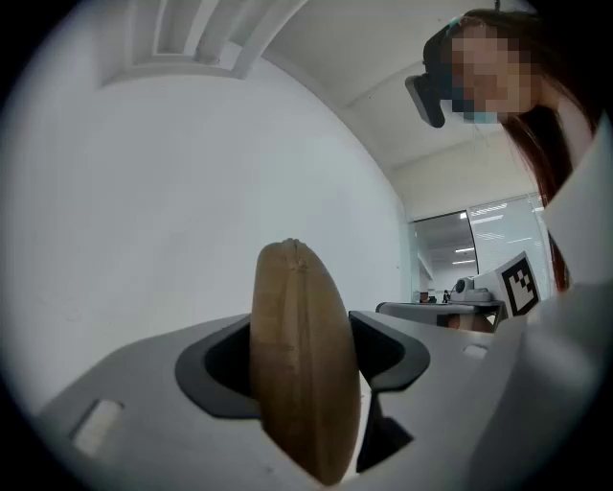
How much farther into the scene does the point at 299,125 lie than the case at 301,370? Give it in m. Number only.
Answer: 0.607
How much farther into the scene does the point at 399,190 lie than the point at 306,162? Give it in m. Number only.
Answer: 1.107
How much farther into the scene does the point at 336,220 lie than the point at 290,207? Give it in m. Number only.
Answer: 0.179
How much farther into the scene does the point at 387,148 lie than the point at 227,167? Give it in m. Number only.
Answer: 0.924
